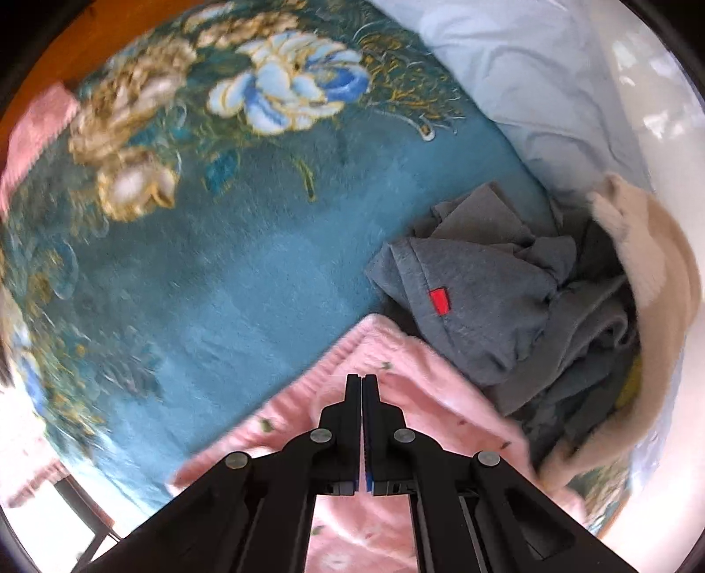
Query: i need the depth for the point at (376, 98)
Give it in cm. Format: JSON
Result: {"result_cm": 25.5}
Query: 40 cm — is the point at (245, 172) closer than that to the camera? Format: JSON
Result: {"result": true}
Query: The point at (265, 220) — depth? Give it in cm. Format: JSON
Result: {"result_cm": 22.6}
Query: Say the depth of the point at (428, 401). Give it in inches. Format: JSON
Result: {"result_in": 8.4}
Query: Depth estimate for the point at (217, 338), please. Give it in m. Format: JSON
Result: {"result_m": 0.210}
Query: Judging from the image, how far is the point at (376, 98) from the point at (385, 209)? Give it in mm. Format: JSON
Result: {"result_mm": 156}
